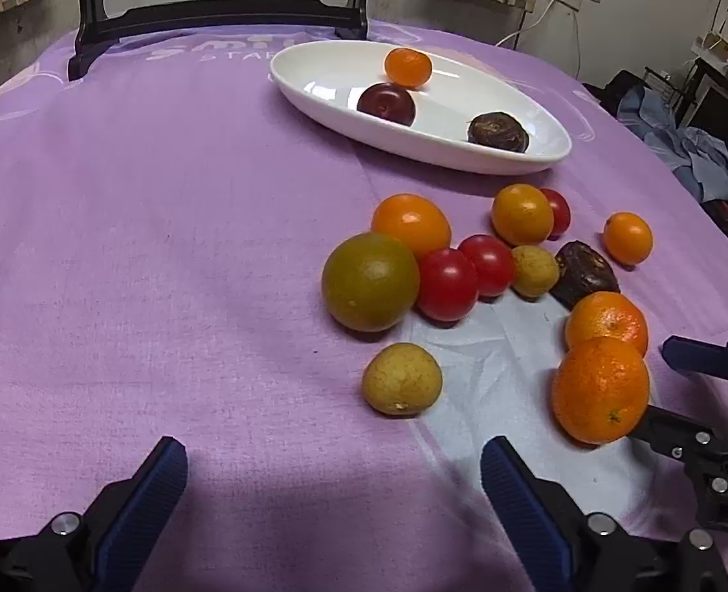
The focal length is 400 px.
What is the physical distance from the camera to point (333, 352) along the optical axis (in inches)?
6.01

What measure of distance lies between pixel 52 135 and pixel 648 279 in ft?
1.52

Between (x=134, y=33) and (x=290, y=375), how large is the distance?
1.647 feet

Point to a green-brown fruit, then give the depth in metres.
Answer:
[369, 280], 0.142 metres

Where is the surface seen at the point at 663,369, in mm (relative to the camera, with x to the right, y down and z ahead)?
(184, 38, 188)

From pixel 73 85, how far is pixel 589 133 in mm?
584

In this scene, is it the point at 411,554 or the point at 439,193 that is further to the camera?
the point at 439,193

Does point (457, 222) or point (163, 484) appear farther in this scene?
point (457, 222)

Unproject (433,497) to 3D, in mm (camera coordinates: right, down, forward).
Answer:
(25, 68, 122)

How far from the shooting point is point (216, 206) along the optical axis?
0.634ft

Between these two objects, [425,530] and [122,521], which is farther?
[425,530]

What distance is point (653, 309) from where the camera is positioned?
0.22m

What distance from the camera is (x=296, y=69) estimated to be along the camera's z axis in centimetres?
30.3

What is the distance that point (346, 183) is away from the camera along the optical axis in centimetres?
22.6

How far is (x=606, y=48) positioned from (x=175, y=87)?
1481mm

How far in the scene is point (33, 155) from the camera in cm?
20.1

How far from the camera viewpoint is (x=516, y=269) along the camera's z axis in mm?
190

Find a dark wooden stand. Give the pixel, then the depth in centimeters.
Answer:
[221, 6], 37.9 centimeters

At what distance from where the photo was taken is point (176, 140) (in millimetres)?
229
